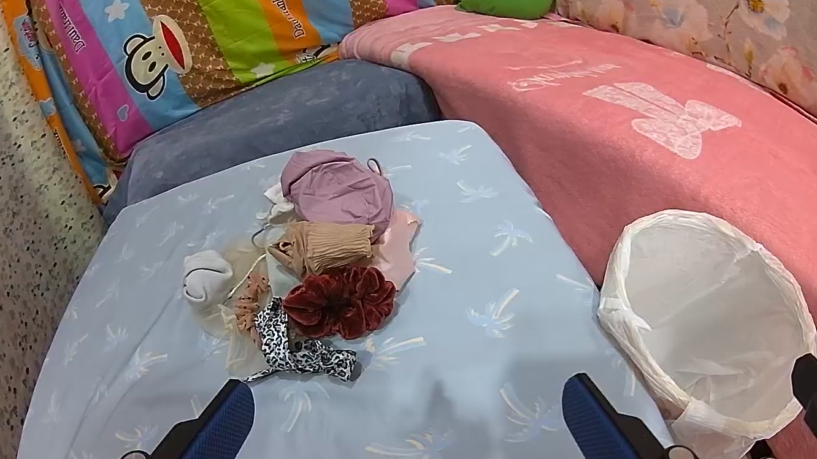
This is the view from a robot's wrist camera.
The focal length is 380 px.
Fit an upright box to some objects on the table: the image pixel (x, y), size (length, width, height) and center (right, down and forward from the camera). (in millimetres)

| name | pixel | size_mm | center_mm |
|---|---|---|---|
| leopard print fabric scrunchie | [271, 321] | [88, 60, 42] | [-81, 88, 271] |

